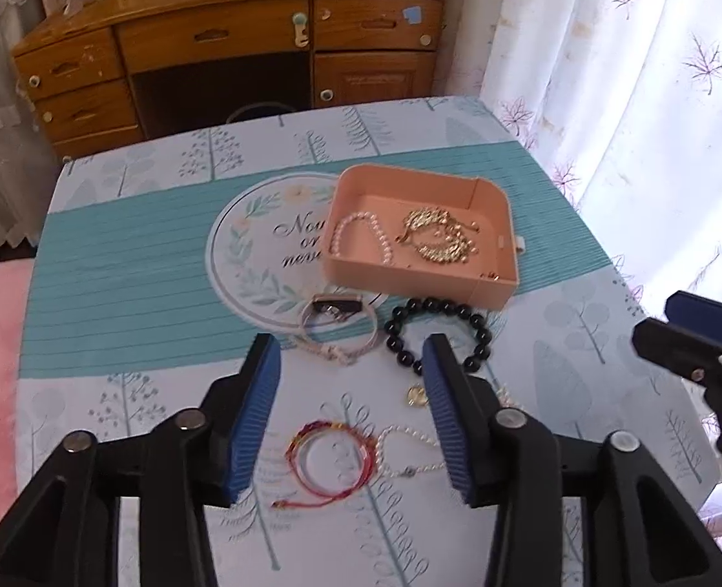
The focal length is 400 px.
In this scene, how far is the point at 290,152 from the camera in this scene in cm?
52.9

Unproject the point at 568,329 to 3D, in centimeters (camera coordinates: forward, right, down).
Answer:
(40.5, 23.3, 4.6)

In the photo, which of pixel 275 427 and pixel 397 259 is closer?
pixel 275 427

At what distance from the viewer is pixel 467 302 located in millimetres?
405

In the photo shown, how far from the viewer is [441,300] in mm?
404

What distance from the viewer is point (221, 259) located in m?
0.429

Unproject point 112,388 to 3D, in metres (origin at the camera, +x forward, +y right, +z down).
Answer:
(0.338, -0.247, 0.104)

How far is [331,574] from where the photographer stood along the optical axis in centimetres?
27.2

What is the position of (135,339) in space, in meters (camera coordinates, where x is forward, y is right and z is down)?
(0.369, -0.234, 0.055)

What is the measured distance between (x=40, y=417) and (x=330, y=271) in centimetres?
35.9

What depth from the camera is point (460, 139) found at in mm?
567

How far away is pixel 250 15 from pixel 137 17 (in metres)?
0.319

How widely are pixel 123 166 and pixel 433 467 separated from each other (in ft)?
1.869

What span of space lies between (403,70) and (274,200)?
0.833 m

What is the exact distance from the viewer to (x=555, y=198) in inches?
20.32

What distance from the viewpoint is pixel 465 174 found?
525 mm

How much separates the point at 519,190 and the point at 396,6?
71.9 centimetres

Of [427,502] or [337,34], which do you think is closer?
[427,502]

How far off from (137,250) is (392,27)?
917mm

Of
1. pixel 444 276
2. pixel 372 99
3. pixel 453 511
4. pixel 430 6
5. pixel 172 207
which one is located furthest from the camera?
pixel 372 99

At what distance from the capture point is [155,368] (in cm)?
35.6

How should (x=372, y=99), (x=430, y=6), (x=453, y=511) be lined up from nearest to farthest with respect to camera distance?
1. (x=453, y=511)
2. (x=430, y=6)
3. (x=372, y=99)
